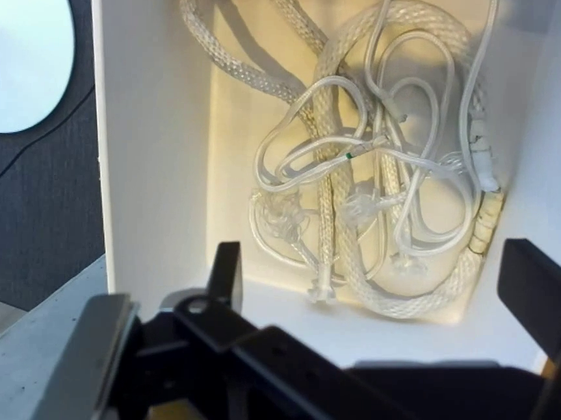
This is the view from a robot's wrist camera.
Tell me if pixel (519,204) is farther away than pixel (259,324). Nope
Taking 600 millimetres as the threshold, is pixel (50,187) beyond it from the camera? Yep
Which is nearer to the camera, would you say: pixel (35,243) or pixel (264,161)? pixel (264,161)
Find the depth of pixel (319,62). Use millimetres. 406
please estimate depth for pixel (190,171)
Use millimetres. 442
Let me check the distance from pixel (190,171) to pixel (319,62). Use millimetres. 152
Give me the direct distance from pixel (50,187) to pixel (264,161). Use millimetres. 1240
